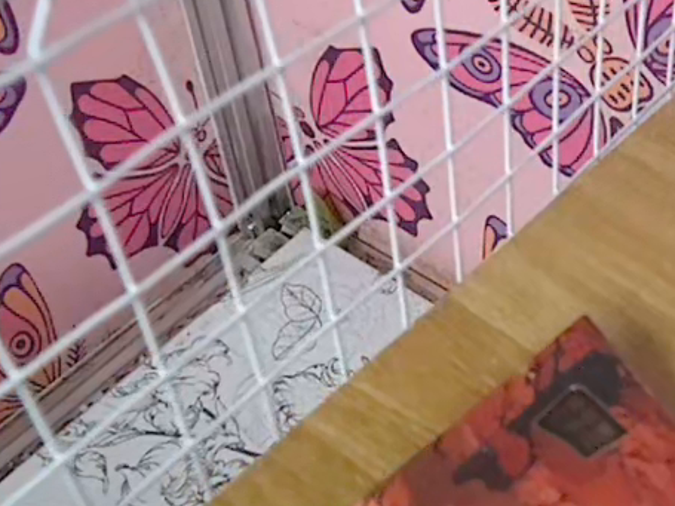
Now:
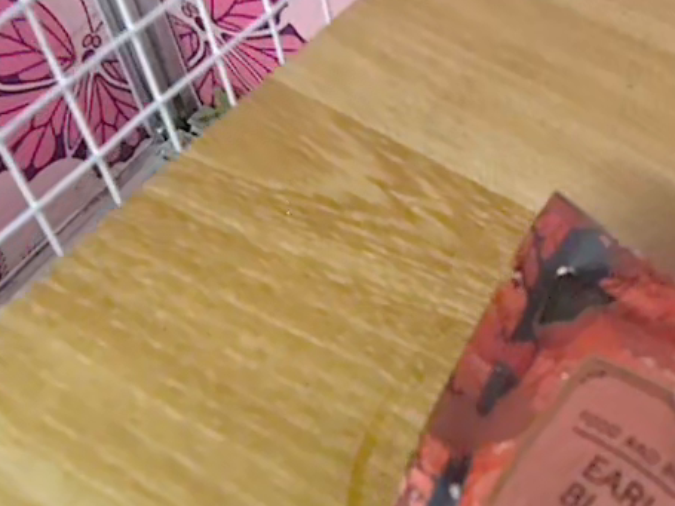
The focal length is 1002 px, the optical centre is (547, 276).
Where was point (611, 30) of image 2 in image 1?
out of view
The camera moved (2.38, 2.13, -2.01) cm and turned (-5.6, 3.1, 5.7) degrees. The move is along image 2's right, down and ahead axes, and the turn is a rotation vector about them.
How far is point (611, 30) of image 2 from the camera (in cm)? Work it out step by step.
Match in image 1: out of view, so can't triangulate
Estimated depth ≈ 17.9 cm
